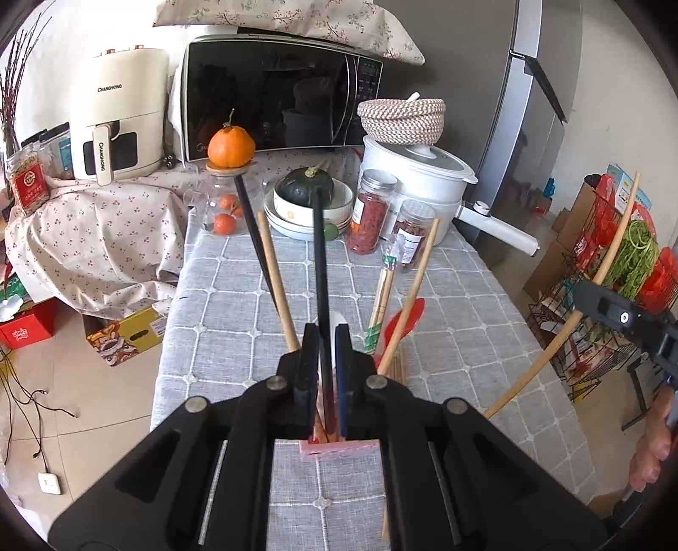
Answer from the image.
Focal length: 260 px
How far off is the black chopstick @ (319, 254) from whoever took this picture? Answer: 14.5 cm
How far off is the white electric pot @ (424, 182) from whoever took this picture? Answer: 39.9 cm
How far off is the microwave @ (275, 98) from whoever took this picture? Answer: 43.8 cm
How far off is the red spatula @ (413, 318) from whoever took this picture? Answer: 19.0 cm
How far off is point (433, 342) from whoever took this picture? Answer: 34.2 cm
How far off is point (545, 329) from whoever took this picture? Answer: 49.1 cm
